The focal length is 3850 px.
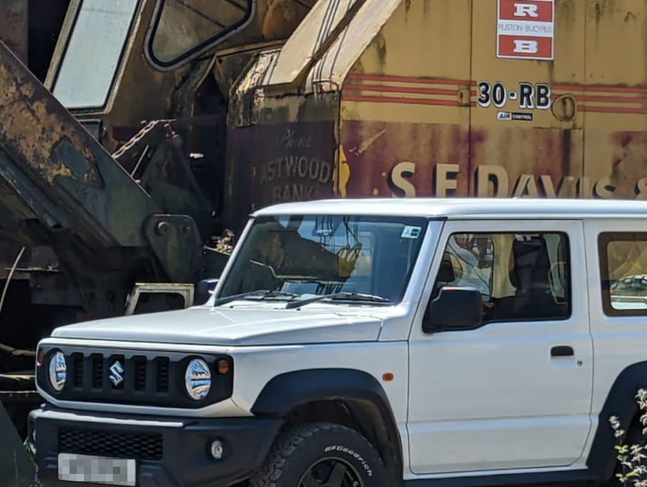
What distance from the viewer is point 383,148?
893 inches

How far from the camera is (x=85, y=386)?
17729 millimetres

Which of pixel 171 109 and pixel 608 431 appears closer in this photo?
pixel 608 431

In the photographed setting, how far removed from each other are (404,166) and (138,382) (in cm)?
580

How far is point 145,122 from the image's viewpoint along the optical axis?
984 inches

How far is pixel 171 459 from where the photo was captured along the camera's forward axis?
1676 cm

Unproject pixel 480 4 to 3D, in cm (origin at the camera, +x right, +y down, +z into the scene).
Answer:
(95, -145, 2334)

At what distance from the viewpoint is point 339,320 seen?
1742 centimetres

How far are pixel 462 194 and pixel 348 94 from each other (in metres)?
1.36

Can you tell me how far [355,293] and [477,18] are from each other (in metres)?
5.45

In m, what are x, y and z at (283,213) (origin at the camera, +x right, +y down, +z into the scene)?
(-0.20, -0.15, 19.38)

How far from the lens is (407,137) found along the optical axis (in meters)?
22.8

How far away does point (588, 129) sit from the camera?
24.1m

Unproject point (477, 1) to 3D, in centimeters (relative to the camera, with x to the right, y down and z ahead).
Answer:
(93, -146, 2329)

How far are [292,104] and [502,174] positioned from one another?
1.44 meters

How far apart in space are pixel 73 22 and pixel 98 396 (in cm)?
866

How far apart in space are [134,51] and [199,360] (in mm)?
8440

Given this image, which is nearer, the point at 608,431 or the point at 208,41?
the point at 608,431

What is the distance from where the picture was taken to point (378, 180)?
22.7 metres

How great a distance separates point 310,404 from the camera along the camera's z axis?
17634 mm

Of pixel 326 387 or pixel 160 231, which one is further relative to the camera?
pixel 160 231
